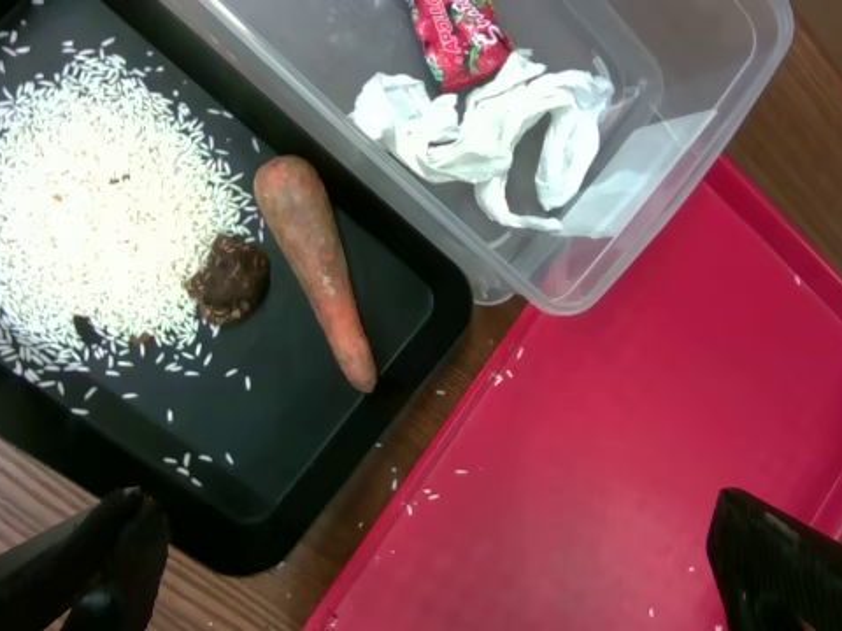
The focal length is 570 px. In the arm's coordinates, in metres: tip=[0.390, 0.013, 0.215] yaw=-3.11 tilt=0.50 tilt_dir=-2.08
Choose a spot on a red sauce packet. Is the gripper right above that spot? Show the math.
Red sauce packet: pixel (458, 35)
Where the gripper would land: (324, 364)
Offset right in the picture ~ 0.069 m
Offset up in the picture ~ 0.179 m
Picture right, in the arm's axes = (cos(yaw), sin(yaw)) = (cos(-3.11), sin(-3.11)) = (-1.000, -0.032)
Picture up, in the arm's axes = (-sin(yaw), cos(yaw)) = (0.032, -1.000)
Move = offset right * picture right + offset up * picture up = 0.069 * (-1.000, -0.032) + 0.179 * (0.032, -1.000) = (-0.063, -0.181) m
New position = tip + move = (0.390, 0.013) + (-0.063, -0.181) = (0.327, -0.168) m
Distance to move = sqrt((-0.063)**2 + (-0.181)**2) = 0.192 m
Lined up (within 0.02 m)? 0.192 >= 0.02, so no
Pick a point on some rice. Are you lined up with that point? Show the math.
Rice: pixel (69, 193)
Where the gripper would land: (324, 364)
Offset right in the picture ~ -0.123 m
Offset up in the picture ~ 0.086 m
Picture right, in the arm's axes = (cos(yaw), sin(yaw)) = (cos(-3.11), sin(-3.11)) = (-1.000, -0.032)
Picture up, in the arm's axes = (-sin(yaw), cos(yaw)) = (0.032, -1.000)
Move = offset right * picture right + offset up * picture up = -0.123 * (-1.000, -0.032) + 0.086 * (0.032, -1.000) = (0.126, -0.082) m
New position = tip + move = (0.390, 0.013) + (0.126, -0.082) = (0.516, -0.069) m
Distance to move = sqrt(0.126**2 + (-0.082)**2) = 0.150 m
Lined up (within 0.02 m)? 0.150 >= 0.02, so no
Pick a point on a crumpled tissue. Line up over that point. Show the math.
Crumpled tissue: pixel (490, 123)
Where the gripper would land: (324, 364)
Offset right in the picture ~ 0.083 m
Offset up in the picture ~ 0.129 m
Picture right, in the arm's axes = (cos(yaw), sin(yaw)) = (cos(-3.11), sin(-3.11)) = (-1.000, -0.032)
Picture up, in the arm's axes = (-sin(yaw), cos(yaw)) = (0.032, -1.000)
Move = offset right * picture right + offset up * picture up = 0.083 * (-1.000, -0.032) + 0.129 * (0.032, -1.000) = (-0.079, -0.132) m
New position = tip + move = (0.390, 0.013) + (-0.079, -0.132) = (0.311, -0.119) m
Distance to move = sqrt((-0.079)**2 + (-0.132)**2) = 0.154 m
Lined up to begin with (within 0.02 m)? 0.154 >= 0.02, so no
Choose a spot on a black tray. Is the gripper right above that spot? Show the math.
Black tray: pixel (383, 368)
Where the gripper would land: (324, 364)
Offset right in the picture ~ 0.033 m
Offset up in the picture ~ -0.003 m
Picture right, in the arm's axes = (cos(yaw), sin(yaw)) = (cos(-3.11), sin(-3.11)) = (-1.000, -0.032)
Picture up, in the arm's axes = (-sin(yaw), cos(yaw)) = (0.032, -1.000)
Move = offset right * picture right + offset up * picture up = 0.033 * (-1.000, -0.032) + (-0.003) * (0.032, -1.000) = (-0.033, 0.002) m
New position = tip + move = (0.390, 0.013) + (-0.033, 0.002) = (0.357, 0.015) m
Distance to move = sqrt((-0.033)**2 + 0.002**2) = 0.033 m
Lined up (within 0.02 m)? 0.033 >= 0.02, so no
